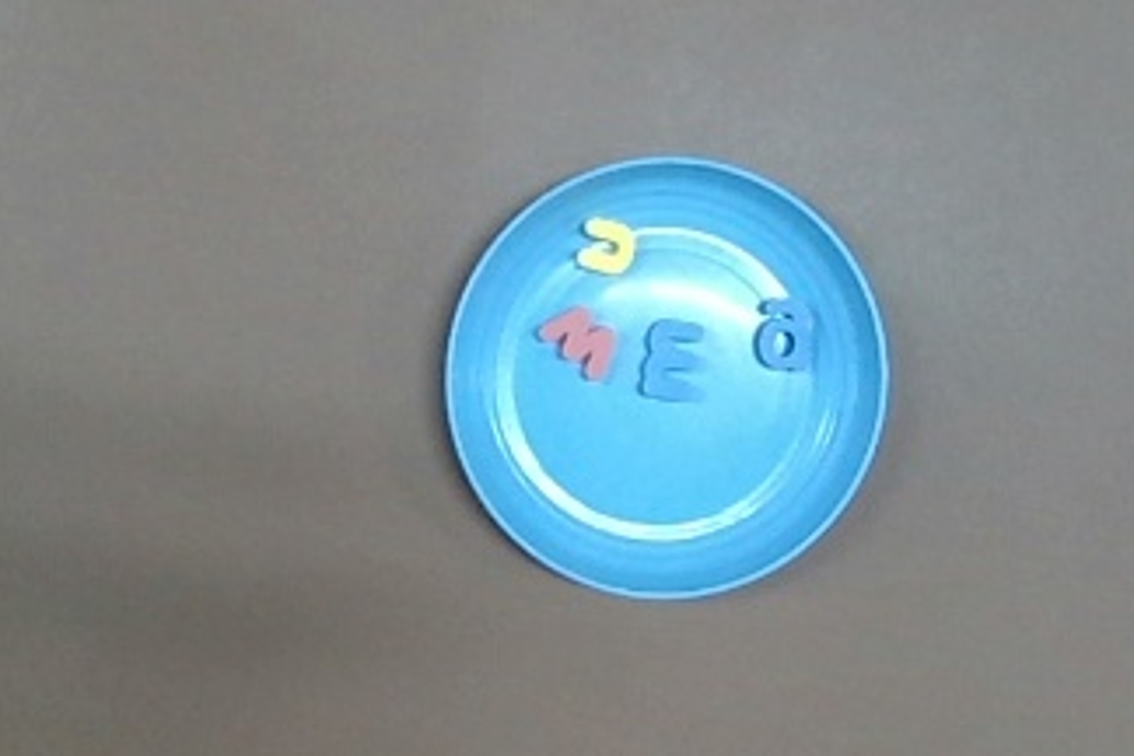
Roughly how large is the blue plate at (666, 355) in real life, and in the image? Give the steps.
Real size ~ 19.7 cm
Opposite edges: (446, 378), (887, 378)
Size in pixels = 887 - 446 = 441 px
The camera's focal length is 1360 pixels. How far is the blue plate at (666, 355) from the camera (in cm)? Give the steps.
Distance from the camera = focal length * real size / size in pixels = 1360 * 19.7 / 441 = 60.8 cm
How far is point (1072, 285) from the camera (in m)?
0.627
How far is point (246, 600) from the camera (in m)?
0.631
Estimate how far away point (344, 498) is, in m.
0.628
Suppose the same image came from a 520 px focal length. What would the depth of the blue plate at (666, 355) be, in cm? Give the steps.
Distance from the camera = focal length * real size / size in pixels = 520 * 19.7 / 441 = 23.2 cm
